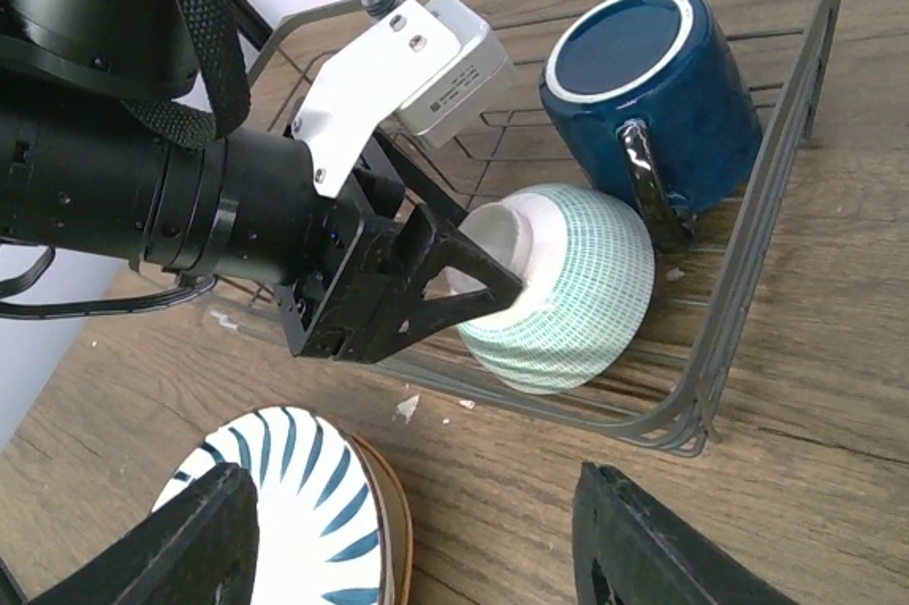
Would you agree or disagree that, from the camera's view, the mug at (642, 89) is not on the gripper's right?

Disagree.

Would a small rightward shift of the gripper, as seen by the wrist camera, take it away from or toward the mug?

Toward.

